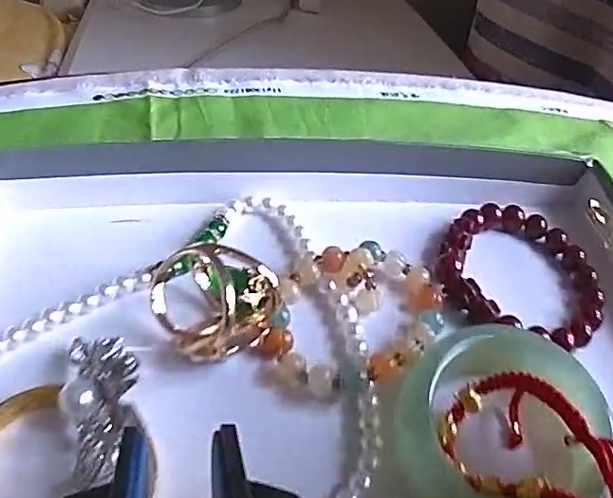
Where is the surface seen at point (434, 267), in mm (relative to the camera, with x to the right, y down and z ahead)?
(52, 7, 235)

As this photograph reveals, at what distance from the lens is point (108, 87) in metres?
0.317

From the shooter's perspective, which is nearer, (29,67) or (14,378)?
(14,378)

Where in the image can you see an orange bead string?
(373, 305)

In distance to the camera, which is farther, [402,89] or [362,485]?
[402,89]

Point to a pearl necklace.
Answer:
(31, 334)

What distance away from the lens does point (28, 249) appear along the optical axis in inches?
8.35

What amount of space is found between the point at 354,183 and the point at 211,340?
10.2 centimetres

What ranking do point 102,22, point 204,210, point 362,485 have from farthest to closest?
point 102,22 → point 204,210 → point 362,485

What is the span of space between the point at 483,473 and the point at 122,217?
0.169 meters

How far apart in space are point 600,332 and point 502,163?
0.289 ft

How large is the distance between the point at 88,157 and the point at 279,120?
0.372 feet

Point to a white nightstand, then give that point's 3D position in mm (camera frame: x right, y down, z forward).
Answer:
(278, 40), at (-27, -269, 723)

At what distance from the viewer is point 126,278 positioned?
7.99 inches

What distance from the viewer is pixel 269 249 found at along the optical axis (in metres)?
0.231

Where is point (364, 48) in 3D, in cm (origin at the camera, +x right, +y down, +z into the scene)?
(8.4, -26.0, 73.4)

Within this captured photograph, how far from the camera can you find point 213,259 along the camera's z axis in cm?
21.5

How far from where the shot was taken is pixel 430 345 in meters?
0.193

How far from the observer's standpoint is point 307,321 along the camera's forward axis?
0.205 meters

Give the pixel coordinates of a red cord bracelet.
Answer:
(534, 448)

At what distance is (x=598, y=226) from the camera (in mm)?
260

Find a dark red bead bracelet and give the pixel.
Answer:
[520, 272]
